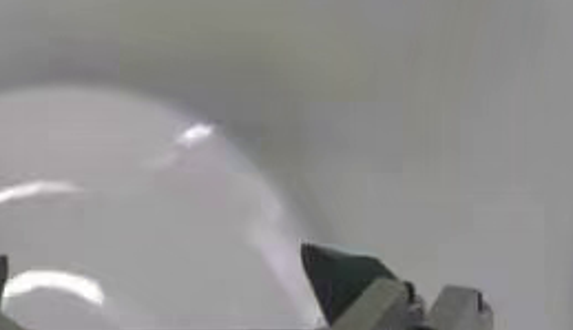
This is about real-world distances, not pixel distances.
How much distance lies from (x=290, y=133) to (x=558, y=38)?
0.21 meters

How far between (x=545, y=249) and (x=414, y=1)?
0.19m

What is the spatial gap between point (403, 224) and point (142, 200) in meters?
0.18

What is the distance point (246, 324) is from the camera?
1.453ft

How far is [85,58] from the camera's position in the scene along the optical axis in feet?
1.31

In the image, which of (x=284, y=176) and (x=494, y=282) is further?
(x=494, y=282)

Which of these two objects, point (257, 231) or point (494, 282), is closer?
point (257, 231)

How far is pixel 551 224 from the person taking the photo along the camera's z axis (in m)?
0.55

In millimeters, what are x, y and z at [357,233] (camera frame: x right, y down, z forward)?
(41, 42, 486)

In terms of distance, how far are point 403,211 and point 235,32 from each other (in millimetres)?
161

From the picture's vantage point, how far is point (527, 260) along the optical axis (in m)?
0.55

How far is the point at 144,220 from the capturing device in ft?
1.36

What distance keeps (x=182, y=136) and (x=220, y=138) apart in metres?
0.02

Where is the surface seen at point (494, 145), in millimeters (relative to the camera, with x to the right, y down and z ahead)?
(134, -15, 528)

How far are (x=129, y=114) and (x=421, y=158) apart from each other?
0.21m

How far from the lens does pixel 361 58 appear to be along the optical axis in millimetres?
478

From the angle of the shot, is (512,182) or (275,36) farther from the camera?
(512,182)

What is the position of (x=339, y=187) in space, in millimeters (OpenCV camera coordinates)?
(30, 13, 478)

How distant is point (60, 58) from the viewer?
1.287 ft

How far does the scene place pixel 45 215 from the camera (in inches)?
15.31

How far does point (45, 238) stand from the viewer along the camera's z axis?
390mm
